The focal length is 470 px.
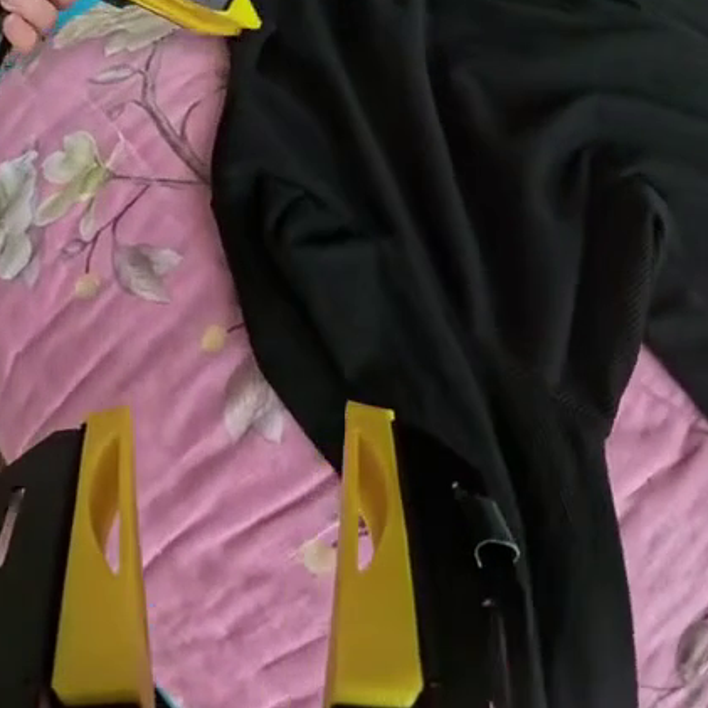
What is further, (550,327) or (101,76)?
(101,76)

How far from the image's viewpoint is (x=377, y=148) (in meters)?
0.22

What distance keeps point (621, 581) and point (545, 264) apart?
13.1cm

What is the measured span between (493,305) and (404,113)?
0.10 meters

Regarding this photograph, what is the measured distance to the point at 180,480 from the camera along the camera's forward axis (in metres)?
0.20

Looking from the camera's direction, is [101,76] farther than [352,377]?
Yes

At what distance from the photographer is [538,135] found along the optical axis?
0.681 ft

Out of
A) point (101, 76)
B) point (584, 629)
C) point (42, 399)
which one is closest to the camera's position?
point (584, 629)

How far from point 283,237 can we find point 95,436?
137 millimetres

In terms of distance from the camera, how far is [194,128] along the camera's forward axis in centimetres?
24.5

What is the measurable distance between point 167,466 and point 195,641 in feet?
0.27

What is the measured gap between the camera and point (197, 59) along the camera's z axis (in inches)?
10.38

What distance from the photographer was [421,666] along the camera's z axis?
61 millimetres

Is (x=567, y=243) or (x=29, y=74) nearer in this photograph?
(x=567, y=243)

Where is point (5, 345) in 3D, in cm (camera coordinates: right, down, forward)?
(-20.2, -1.0, 22.7)

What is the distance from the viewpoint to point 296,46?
9.43 inches

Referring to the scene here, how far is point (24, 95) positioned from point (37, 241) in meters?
0.15

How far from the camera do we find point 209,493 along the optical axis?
0.19 metres

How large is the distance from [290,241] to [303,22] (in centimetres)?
15.0

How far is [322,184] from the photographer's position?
0.699 feet

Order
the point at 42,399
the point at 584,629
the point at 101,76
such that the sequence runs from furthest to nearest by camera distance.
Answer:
the point at 101,76 > the point at 42,399 > the point at 584,629

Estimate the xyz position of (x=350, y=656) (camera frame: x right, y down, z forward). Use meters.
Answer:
(0.002, 0.043, 0.060)

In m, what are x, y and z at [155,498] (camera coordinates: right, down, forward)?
(-0.089, 0.066, 0.195)
